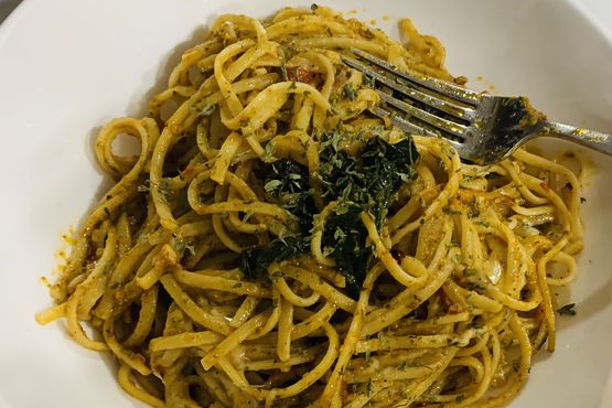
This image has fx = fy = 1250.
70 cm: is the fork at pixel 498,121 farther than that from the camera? No.
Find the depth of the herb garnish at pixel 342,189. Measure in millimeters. 407 mm.
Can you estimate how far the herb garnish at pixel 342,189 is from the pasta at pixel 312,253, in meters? 0.023 m.
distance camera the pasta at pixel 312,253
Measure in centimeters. 40.7 cm.
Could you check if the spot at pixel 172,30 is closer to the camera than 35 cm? No.
